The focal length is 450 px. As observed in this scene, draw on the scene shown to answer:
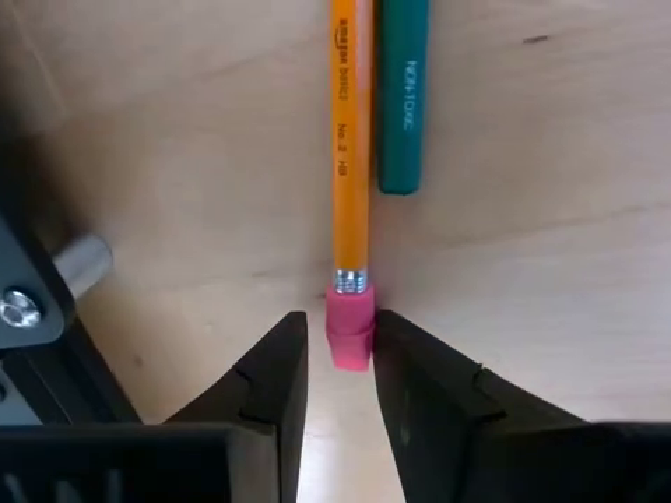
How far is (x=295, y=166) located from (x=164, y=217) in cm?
3.6

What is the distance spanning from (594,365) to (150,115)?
113mm

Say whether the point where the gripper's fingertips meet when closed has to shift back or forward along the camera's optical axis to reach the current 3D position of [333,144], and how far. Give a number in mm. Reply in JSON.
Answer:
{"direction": "back", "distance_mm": 22}

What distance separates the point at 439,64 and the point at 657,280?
0.06 metres

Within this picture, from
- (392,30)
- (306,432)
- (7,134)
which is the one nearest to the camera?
(392,30)

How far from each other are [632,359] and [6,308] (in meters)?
0.14

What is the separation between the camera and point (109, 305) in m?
0.12

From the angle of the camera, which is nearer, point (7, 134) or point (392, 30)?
point (392, 30)

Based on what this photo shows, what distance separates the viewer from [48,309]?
93mm

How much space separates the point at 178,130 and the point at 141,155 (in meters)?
0.01

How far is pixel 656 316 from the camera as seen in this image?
99 millimetres

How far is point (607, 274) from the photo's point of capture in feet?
0.31

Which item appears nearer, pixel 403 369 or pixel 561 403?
pixel 403 369

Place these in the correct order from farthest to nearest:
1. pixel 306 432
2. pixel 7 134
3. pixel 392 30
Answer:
1. pixel 306 432
2. pixel 7 134
3. pixel 392 30

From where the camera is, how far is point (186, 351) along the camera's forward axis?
125 mm

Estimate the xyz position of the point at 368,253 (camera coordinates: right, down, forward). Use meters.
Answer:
(0.007, 0.000, 0.102)

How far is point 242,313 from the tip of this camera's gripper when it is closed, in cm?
2.5

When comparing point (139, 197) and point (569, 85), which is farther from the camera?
point (139, 197)

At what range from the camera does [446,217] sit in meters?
0.10

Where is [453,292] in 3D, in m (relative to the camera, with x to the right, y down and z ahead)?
(0.026, 0.009, 0.103)

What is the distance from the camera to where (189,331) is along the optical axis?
0.12 metres

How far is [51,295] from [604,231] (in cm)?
11.3

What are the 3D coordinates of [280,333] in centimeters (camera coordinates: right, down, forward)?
(-1.1, 1.6, 8.8)

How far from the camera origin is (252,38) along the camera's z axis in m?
0.08

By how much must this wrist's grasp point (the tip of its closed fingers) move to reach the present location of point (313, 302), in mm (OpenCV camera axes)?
(-6, -8, 1)

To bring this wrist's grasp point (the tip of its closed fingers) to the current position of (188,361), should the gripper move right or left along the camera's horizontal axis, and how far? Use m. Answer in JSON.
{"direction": "left", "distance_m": 0.043}

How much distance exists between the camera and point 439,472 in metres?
0.07
